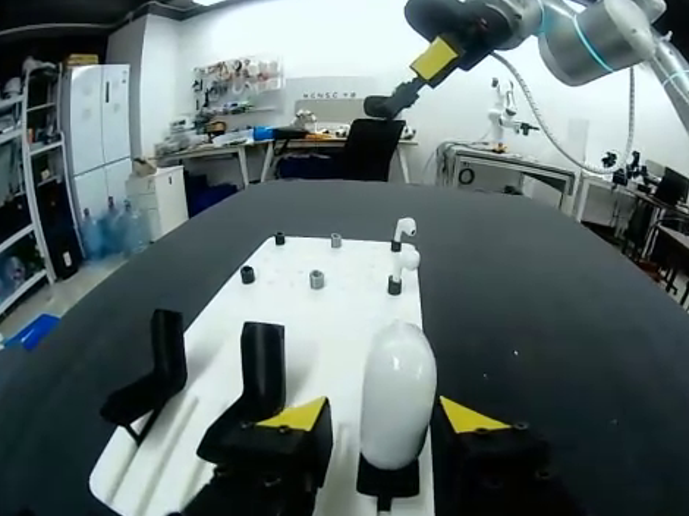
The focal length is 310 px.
| straight-line distance the black stand at column 387, row 480 to the white board at column 337, row 301 | 0.15 metres |
| 3D distance between point column 639, row 282 and point column 592, row 204 | 3.32 metres |
| the black stand at column 387, row 480 range from camera | 0.08 metres |
| further back: the white board at column 337, row 301 or point column 639, row 282 | Point column 639, row 282 |
| farther from lens, point column 584, row 150 or point column 466, row 97 | Point column 466, row 97 |
